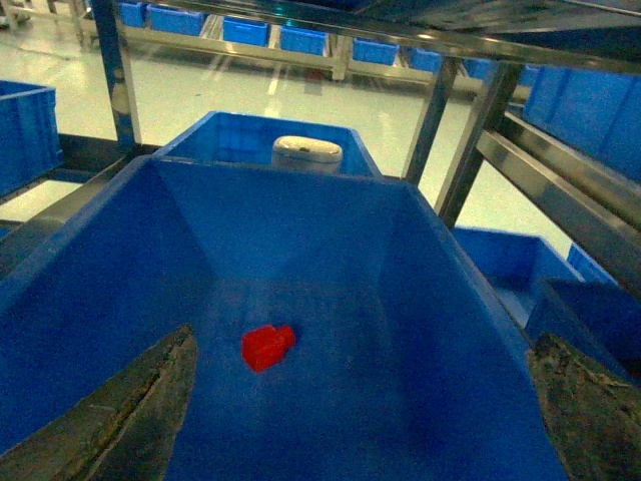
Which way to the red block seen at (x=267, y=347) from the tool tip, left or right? Left
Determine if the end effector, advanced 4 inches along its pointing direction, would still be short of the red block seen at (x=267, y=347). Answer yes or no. Yes
